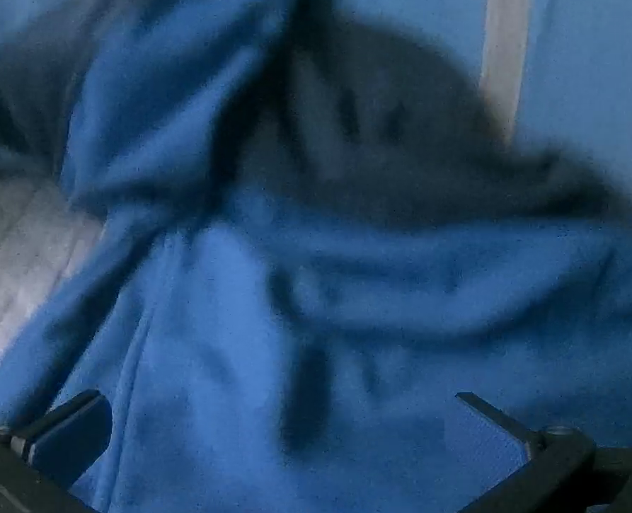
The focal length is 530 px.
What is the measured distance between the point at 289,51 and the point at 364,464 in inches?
11.38

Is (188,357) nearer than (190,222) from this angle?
Yes

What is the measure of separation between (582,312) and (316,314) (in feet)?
0.651

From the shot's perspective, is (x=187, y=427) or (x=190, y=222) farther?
(x=190, y=222)

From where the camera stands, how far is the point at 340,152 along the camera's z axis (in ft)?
1.212

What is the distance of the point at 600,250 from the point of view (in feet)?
1.082

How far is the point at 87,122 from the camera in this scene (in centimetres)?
33.2

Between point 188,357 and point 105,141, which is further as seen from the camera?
point 105,141

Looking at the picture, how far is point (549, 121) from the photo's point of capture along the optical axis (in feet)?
1.476

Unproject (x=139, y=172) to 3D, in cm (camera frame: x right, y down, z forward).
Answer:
(-12.1, -5.9, 34.4)

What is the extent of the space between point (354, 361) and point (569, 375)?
0.426 ft

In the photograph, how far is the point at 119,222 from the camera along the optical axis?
13.30 inches

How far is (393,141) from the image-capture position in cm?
38.0

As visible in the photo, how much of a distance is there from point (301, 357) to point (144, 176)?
0.568 feet

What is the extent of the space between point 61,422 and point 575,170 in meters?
0.431

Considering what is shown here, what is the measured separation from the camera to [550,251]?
33.4cm

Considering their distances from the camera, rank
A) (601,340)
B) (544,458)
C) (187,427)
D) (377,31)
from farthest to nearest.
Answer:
(377,31)
(601,340)
(187,427)
(544,458)

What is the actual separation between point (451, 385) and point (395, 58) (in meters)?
0.264

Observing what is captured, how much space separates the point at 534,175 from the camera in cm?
39.5

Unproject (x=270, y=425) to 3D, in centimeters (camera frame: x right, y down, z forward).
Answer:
(-2.1, 7.9, 23.5)

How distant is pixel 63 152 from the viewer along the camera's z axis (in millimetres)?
356

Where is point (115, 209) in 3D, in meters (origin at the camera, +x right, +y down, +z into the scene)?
(-0.147, -0.035, 0.361)

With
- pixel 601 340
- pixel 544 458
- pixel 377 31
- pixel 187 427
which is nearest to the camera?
pixel 544 458
